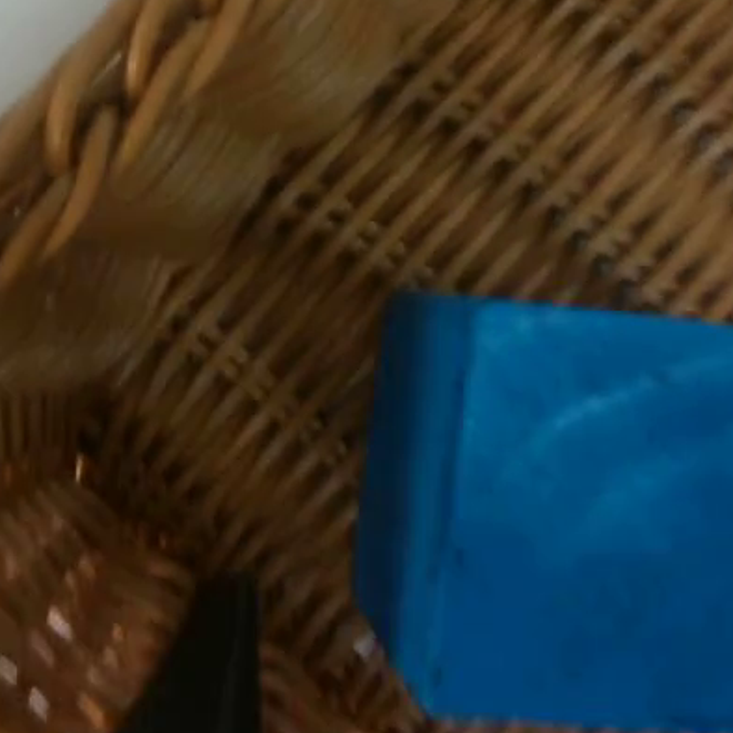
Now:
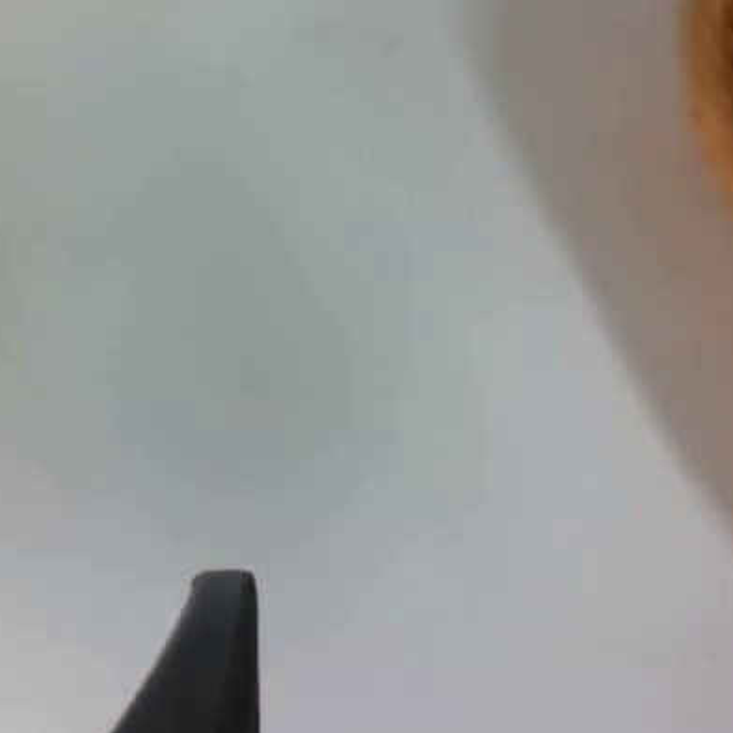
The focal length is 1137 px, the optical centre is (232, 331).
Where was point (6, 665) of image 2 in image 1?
out of view
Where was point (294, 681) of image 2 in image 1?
out of view
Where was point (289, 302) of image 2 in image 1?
out of view
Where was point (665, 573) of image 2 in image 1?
out of view
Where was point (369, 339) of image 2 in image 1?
out of view
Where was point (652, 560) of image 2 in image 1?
out of view
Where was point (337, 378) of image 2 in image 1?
out of view
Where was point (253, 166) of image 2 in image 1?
out of view
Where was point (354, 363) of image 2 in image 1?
out of view
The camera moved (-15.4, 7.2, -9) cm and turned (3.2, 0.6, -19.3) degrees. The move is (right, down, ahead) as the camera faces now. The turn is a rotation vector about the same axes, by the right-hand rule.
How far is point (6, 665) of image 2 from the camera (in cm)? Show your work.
In image 1: out of view, so can't triangulate
Estimated depth: about 27.6 cm
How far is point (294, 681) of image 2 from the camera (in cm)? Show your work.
In image 1: out of view, so can't triangulate
Estimated depth: about 27.9 cm
